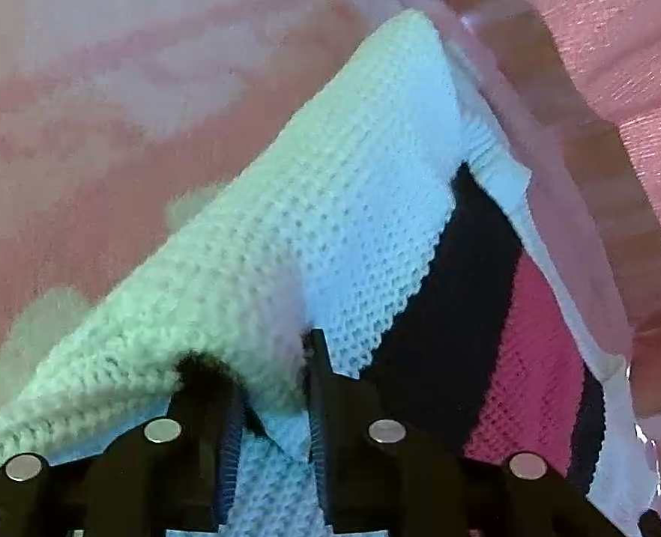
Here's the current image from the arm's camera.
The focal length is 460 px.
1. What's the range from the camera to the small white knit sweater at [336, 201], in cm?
~14.8 cm
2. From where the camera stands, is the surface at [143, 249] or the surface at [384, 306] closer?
the surface at [143, 249]
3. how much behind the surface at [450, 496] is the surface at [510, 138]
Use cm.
~23.4 cm
